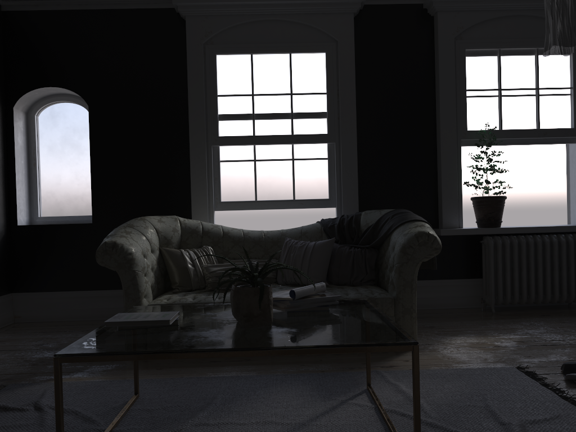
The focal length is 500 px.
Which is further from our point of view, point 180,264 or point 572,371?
point 180,264

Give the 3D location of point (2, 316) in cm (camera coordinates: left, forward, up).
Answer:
(304, 532, -97)

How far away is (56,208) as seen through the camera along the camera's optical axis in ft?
19.4

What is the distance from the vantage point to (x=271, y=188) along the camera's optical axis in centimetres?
560

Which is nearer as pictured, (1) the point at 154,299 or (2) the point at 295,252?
(1) the point at 154,299

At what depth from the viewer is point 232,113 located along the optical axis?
217 inches

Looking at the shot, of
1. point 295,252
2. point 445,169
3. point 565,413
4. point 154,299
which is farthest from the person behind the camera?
point 445,169

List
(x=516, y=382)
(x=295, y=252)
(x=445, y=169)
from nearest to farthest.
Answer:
(x=516, y=382)
(x=295, y=252)
(x=445, y=169)

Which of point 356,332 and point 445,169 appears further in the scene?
point 445,169

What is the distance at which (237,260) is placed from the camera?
15.8 ft

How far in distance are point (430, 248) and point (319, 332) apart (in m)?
2.06

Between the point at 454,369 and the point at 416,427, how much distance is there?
156 cm

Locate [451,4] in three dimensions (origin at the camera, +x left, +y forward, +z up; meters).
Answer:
(-1.78, 5.45, 2.42)

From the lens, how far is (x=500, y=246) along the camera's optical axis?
5309 millimetres

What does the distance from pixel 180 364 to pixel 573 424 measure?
2.56 meters

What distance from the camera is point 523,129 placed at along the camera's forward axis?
5591 mm

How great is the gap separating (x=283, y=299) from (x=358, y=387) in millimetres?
935

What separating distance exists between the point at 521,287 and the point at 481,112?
1.99 m

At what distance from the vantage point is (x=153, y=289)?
4.30m

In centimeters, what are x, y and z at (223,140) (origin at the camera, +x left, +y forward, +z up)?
(72, 550, 94)

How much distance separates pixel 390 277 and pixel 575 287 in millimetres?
2588

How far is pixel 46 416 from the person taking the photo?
2.76 m

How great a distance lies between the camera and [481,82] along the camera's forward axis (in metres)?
5.59
